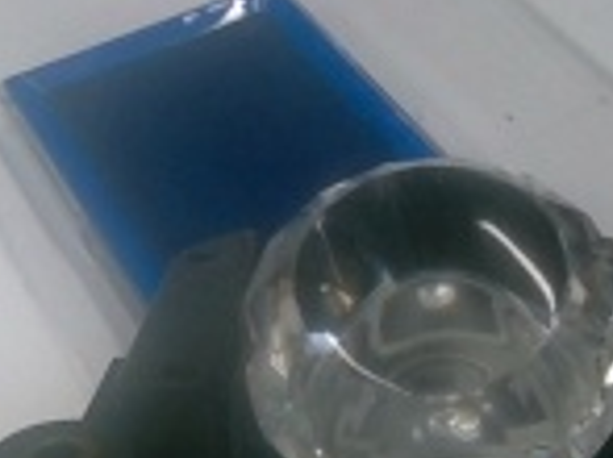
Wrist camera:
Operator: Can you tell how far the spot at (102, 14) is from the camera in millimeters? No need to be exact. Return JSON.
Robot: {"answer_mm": 285}
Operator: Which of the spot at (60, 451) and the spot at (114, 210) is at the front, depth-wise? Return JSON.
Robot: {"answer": "spot at (60, 451)"}
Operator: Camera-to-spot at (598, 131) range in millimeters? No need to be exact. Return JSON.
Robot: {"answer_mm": 260}
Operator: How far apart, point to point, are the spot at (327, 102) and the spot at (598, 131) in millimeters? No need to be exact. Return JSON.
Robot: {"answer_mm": 80}
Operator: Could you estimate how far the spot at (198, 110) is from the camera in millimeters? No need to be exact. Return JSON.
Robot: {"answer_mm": 242}
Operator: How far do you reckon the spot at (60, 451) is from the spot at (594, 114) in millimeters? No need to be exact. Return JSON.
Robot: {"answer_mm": 224}
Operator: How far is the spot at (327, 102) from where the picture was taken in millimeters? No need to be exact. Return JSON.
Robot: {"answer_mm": 244}
